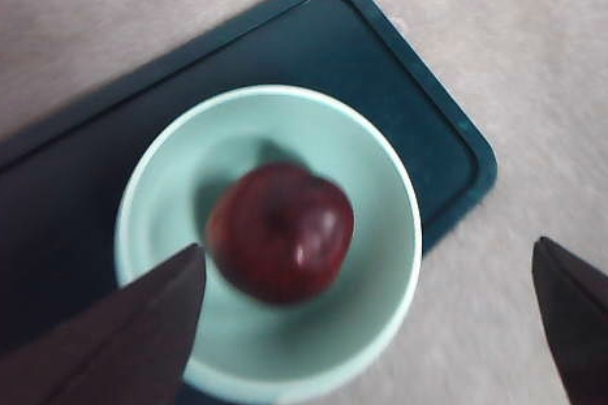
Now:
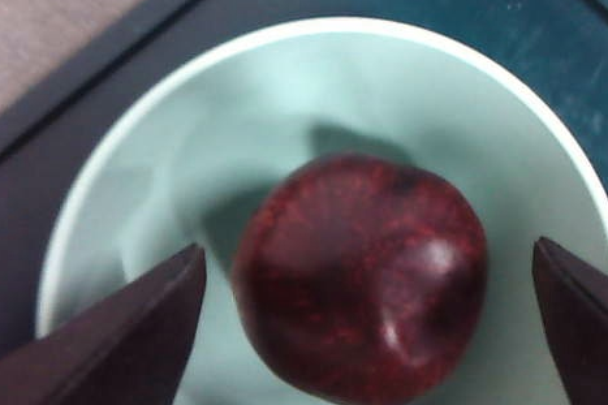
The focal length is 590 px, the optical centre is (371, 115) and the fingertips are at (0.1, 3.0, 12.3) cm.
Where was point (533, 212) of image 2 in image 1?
[381, 214]
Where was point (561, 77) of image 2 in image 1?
[411, 145]
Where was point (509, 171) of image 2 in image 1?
[372, 186]
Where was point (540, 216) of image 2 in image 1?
[384, 217]
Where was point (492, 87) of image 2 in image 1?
[368, 139]
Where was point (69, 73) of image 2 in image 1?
[109, 92]
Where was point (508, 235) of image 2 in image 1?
[366, 226]
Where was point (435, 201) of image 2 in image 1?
[330, 191]
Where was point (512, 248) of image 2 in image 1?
[367, 234]
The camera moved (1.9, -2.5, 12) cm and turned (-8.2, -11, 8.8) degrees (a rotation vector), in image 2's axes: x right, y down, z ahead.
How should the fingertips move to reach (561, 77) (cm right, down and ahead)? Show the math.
In image 1: (411, 145)
Lens distortion: small
Without the rotation = (411, 145) rotated by (8.2, 11, -8.8) degrees = (526, 44)
Parallax in x = 526 - 561 = -35 px
Pixels from centre = 526 - 371 = 155 px
Depth = (focal length * move right - pixels from centre * move ahead) / parallax = (590 * 1.9 - 155 * 12) / (-35) = (1121 - 1860) / (-35) = -739 / (-35) = 21.1 cm
Right of the camera = (x - centre x) * depth / focal length = (561 - 371) * 21.1 / 590 = 6.8 cm
Down from the camera = (y - centre y) * depth / focal length = (77 - 115) * 21.1 / 590 = -1.4 cm
From the fingertips = (right, down, depth) - fingertips = (6.8, -1.4, 21.1) - (0.1, 3.0, 12.3) = (6.7, -4.4, 8.8) cm
Between the fingers? no
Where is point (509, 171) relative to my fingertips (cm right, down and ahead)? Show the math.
In image 1: (372, 186)
Lens distortion: small
Without the rotation = (372, 186) rotated by (8.2, 11, -8.8) degrees = (491, 92)
Parallax in y = 92 - 171 = -79 px
Pixels from centre = 92 - 115 = -23 px
Depth = (focal length * move down - pixels from centre * move ahead) / parallax = (590 * (-2.5) - (-23) * 12) / (-79) = (-1475 - (-276)) / (-79) = -1199 / (-79) = 15.2 cm
Right of the camera = (x - centre x) * depth / focal length = (509 - 371) * 15.2 / 590 = 3.6 cm
Down from the camera = (y - centre y) * depth / focal length = (171 - 115) * 15.2 / 590 = 1.4 cm
From the fingertips = (right, down, depth) - fingertips = (3.6, 1.4, 15.2) - (0.1, 3.0, 12.3) = (3.5, -1.6, 2.9) cm
Between the fingers? no
